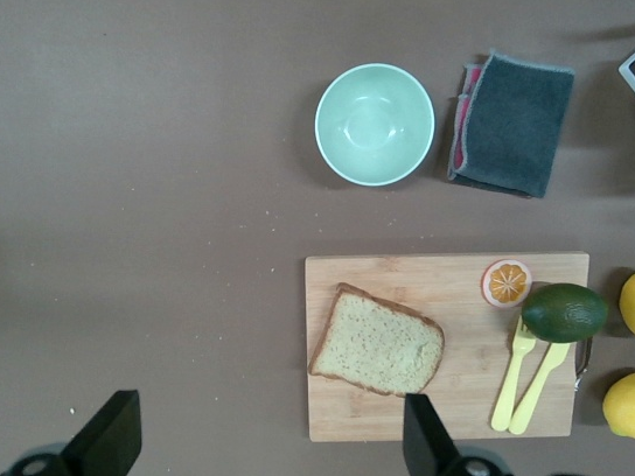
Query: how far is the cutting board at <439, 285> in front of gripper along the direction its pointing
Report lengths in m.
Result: Approximately 0.36 metres.
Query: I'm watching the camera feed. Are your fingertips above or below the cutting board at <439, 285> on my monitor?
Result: Below.
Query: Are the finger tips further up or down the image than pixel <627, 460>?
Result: Up.
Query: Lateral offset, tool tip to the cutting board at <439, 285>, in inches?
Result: 7 inches right.
